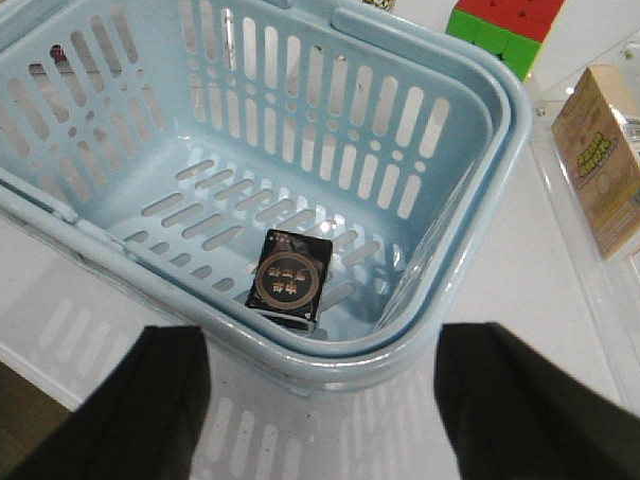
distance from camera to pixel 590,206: 18.5 inches
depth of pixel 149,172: 18.7 inches
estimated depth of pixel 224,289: 16.7 inches
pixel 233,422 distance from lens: 15.0 inches
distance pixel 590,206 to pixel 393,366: 13.3 inches
